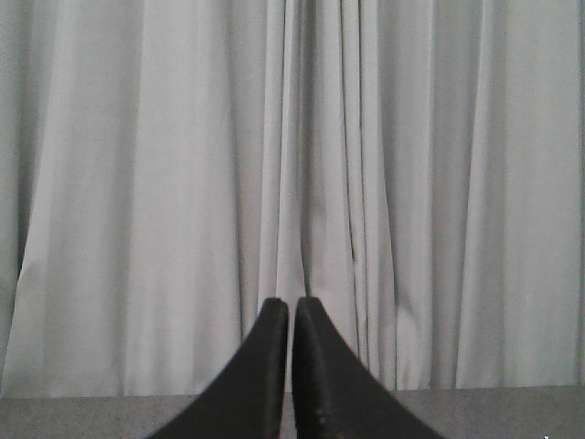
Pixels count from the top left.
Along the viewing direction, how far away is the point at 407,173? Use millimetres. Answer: 792
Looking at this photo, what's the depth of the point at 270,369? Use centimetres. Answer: 8.0
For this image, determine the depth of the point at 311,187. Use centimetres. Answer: 78.1
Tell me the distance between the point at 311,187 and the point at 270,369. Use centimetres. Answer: 70.5
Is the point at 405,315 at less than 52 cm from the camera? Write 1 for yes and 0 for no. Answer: 0
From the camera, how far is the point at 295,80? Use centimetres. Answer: 72.9
